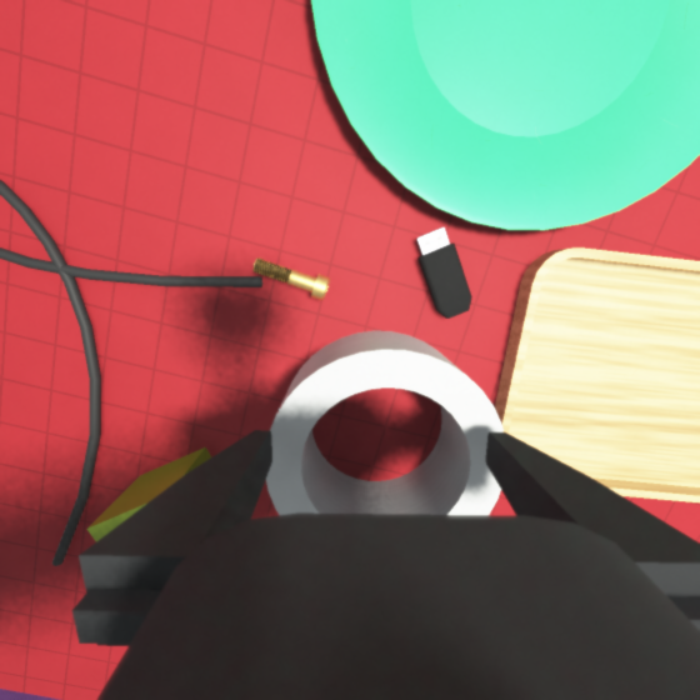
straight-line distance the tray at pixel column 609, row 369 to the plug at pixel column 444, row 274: 11 centimeters.
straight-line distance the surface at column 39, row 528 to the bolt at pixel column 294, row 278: 22 centimeters.
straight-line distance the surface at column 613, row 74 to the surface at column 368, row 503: 24 centimeters.
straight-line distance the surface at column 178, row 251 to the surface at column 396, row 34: 14 centimeters.
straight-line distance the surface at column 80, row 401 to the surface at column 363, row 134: 21 centimeters.
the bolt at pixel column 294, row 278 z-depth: 18 centimeters.
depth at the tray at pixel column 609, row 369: 20 centimeters.
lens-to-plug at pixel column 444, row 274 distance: 18 centimeters.
